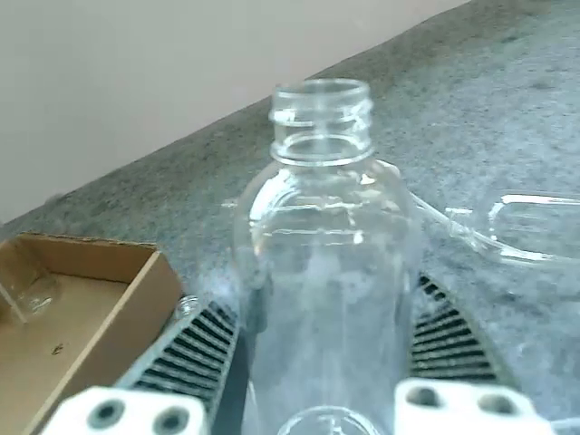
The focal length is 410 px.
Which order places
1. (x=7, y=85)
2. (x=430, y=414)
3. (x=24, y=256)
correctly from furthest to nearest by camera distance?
(x=7, y=85), (x=24, y=256), (x=430, y=414)

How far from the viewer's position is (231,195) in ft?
1.14

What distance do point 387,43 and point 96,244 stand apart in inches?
15.47

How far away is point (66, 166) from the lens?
0.41m

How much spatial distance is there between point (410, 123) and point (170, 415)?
13.16 inches

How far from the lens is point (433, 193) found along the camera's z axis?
0.940 feet

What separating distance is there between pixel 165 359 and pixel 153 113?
1.243 feet

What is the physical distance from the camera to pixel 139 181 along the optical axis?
39.9 centimetres

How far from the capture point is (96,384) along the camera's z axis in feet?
0.69

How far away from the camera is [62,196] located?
41.5 centimetres

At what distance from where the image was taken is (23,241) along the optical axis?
30.7 centimetres

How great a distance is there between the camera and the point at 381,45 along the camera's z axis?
0.49m

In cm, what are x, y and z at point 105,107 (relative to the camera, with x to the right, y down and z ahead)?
(-17.8, -10.6, 39.8)

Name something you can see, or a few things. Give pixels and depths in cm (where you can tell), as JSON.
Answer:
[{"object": "clear open-necked bottle", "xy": [322, 263]}, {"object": "cardboard box", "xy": [137, 285], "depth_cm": 23.4}]

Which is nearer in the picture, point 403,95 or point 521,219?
point 521,219

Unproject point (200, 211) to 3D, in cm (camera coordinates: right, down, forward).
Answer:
(-7.4, -0.4, 34.0)

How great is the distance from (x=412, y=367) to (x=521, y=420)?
0.86 inches

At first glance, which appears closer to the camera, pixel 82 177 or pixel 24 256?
pixel 24 256
